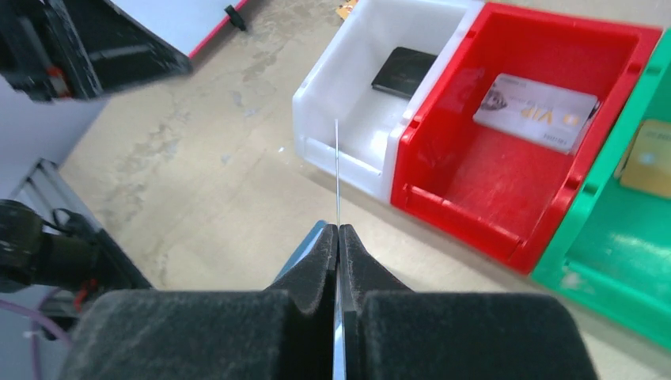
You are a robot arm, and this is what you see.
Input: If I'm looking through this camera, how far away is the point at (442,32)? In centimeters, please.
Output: 32.5
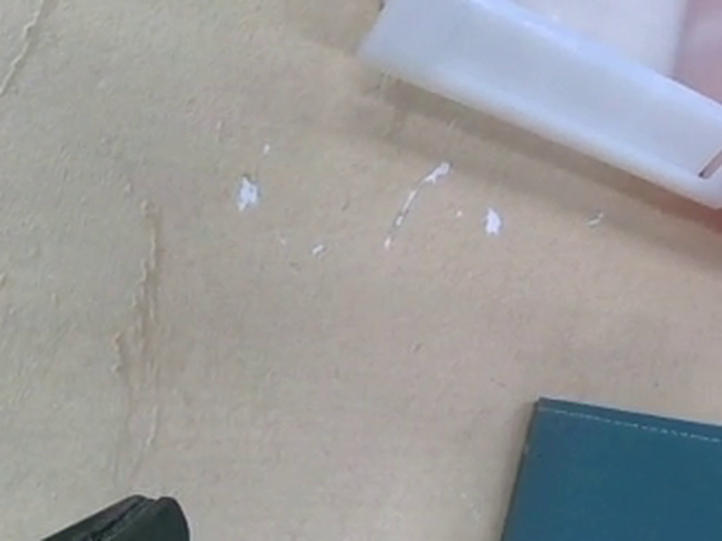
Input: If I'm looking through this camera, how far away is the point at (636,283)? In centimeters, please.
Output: 29.4
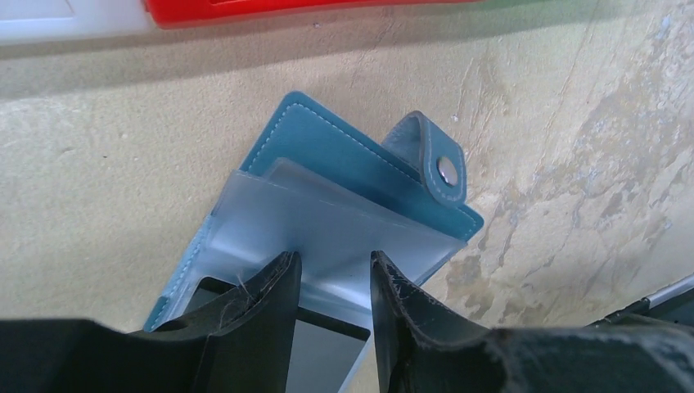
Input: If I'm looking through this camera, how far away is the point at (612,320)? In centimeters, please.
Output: 27.4
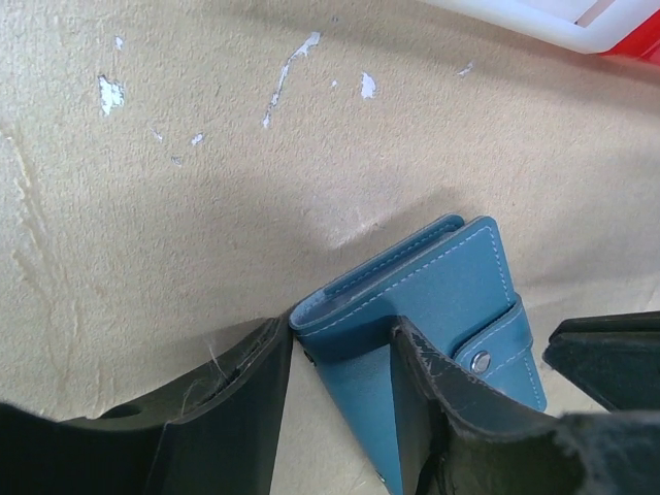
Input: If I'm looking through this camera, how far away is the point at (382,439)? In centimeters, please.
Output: 16.6
